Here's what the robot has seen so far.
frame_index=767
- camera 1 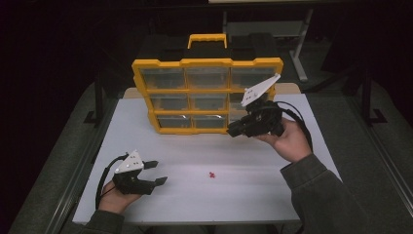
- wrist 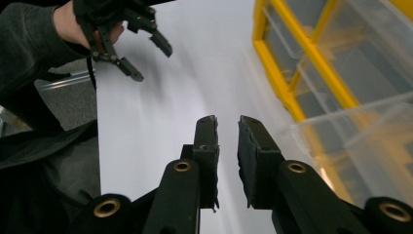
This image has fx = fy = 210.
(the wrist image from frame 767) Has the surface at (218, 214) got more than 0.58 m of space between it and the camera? no
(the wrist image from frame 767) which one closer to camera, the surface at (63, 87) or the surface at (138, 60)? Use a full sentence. Comparing the surface at (63, 87) with the surface at (138, 60), the nearer to the camera is the surface at (138, 60).
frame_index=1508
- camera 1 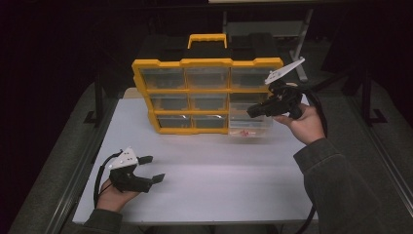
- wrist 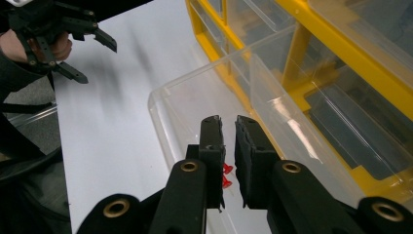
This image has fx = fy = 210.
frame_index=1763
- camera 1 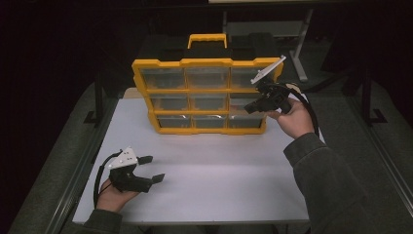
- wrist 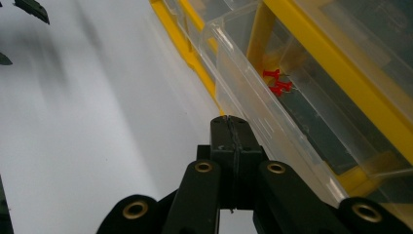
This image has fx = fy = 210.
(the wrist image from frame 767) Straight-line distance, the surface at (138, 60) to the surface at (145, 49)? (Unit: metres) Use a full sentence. Between the surface at (138, 60) and the surface at (145, 49), the distance is 0.033 m.
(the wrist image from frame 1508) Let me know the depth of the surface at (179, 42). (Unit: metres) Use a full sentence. Looking through the camera, the surface at (179, 42) is about 0.455 m away.
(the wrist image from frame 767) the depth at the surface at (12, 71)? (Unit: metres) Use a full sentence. Relative to the camera, the surface at (12, 71) sits at a depth of 0.335 m.
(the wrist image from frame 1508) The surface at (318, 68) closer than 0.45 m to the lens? yes
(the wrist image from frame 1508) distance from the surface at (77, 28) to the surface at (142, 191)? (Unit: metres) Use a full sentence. The Euclidean distance from the surface at (77, 28) to the surface at (142, 191) measures 0.275 m.
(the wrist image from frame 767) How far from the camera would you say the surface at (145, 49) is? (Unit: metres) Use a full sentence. As far as I can tell, the surface at (145, 49) is 0.433 m from the camera.
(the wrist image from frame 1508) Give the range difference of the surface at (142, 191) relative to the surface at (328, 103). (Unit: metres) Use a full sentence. From the viewpoint, the surface at (142, 191) is farther than the surface at (328, 103) by approximately 0.106 m.
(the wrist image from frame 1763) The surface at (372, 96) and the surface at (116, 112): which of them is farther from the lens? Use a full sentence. Out of the surface at (372, 96) and the surface at (116, 112), the one further from the camera is the surface at (116, 112).
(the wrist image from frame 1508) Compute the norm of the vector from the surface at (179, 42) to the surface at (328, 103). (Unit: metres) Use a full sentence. The distance of the surface at (179, 42) from the surface at (328, 103) is about 0.342 m.
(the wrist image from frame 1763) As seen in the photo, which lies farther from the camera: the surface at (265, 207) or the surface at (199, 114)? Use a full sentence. In terms of distance to the camera, between the surface at (265, 207) and the surface at (199, 114) the larger belongs to the surface at (199, 114).
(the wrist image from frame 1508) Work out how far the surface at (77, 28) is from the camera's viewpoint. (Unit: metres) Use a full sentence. The camera depth at the surface at (77, 28) is 0.335 m.
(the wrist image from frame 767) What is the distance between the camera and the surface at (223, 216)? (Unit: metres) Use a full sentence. The surface at (223, 216) has a depth from the camera of 0.272 m.
